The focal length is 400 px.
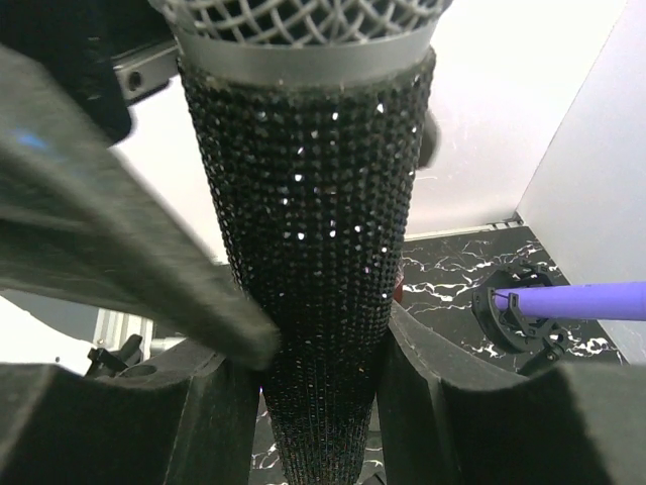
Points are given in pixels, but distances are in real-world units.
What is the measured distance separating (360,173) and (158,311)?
45 millimetres

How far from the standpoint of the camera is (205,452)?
0.235 feet

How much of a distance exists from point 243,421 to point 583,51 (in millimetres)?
741

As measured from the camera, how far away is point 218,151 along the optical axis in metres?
0.067

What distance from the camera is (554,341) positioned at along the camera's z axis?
0.435 meters

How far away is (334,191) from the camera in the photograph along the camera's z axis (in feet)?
0.219

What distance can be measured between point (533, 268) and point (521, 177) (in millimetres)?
406

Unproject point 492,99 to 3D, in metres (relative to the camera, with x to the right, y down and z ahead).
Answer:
(0.274, -0.238, 0.638)

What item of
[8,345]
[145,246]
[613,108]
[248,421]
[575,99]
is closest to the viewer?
[145,246]

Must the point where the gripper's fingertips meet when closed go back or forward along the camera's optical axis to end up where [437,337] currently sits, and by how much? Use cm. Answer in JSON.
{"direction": "back", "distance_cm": 5.2}

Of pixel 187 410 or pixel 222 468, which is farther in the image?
pixel 222 468

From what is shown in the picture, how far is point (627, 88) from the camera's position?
0.580m

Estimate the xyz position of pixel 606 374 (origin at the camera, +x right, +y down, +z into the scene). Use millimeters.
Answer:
(24, 11, 34)

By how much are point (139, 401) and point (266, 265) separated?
0.122 ft

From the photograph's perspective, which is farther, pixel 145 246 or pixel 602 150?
pixel 602 150

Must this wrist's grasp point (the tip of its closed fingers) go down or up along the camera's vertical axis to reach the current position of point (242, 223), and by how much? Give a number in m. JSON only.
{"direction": "up", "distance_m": 0.024}

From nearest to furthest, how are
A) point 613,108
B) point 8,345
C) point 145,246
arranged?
point 145,246
point 8,345
point 613,108

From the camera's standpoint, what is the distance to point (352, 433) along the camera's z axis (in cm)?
13.1

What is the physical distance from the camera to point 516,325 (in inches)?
16.17

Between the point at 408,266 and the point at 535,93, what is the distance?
1.177ft

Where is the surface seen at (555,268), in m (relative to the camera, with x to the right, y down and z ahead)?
(0.446, 0.042, 0.755)

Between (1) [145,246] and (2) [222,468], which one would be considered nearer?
(1) [145,246]

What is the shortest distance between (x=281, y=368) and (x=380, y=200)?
0.054 metres

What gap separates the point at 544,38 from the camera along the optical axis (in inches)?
22.72

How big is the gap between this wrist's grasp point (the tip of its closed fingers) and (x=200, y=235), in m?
0.635

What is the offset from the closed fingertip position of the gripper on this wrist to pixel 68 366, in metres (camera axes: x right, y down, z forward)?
(-0.269, 0.107, 0.266)

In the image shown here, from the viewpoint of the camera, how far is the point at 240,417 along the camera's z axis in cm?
10.0
